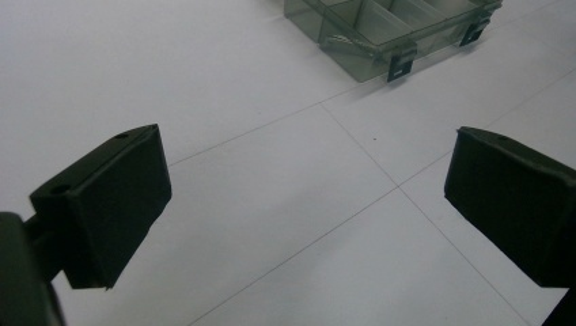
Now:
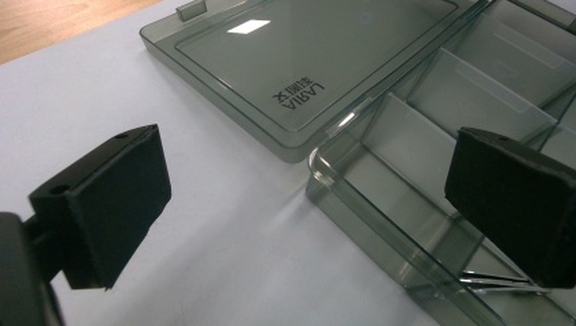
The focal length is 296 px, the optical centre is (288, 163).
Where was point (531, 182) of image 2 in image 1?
on the gripper
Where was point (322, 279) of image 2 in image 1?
[283, 37]
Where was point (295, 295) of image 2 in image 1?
[269, 38]
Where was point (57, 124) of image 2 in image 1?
out of view
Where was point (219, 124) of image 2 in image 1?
out of view
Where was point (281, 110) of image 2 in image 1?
out of view
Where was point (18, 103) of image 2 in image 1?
out of view
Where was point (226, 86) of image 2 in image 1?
out of view
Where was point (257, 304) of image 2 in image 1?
[252, 37]
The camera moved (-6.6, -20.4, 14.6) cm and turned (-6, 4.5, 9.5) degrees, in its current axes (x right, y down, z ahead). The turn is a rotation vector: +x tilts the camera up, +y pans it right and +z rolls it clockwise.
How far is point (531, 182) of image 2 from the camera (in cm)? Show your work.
Match in image 1: it moves with the camera, so can't triangulate
Depth by eye ≈ 6.4 cm
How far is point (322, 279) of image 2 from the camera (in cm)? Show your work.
Match in image 1: (283, 37)
Lens distortion: small
Without the rotation = (283, 37) rotated by (6, -4.5, -9.5) degrees = (234, 2)
Shift in y = 2 - 279 = -277 px
Pixels from centre = 2 - 163 = -161 px
Depth = (focal length · move down - pixels from centre · move ahead) / shift = (296 · (-20.4) - (-161) · 14.6) / (-277) = (-6038.4 - (-2350.6)) / (-277) = -3687.8 / (-277) = 13.3 cm
